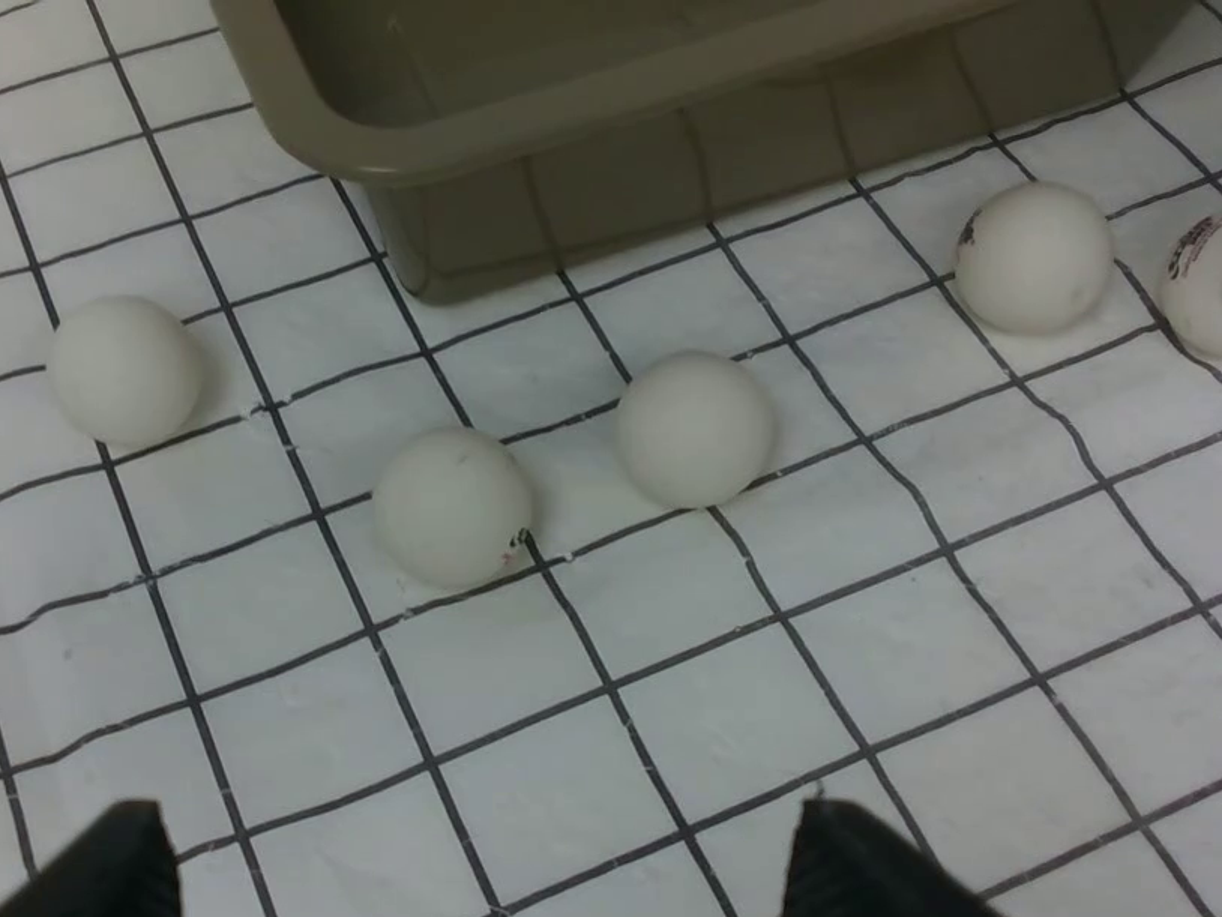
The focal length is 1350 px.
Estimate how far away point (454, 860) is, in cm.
31.7
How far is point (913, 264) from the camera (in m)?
0.401
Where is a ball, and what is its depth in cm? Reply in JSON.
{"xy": [694, 407], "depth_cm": 33.9}
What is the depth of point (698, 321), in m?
0.394
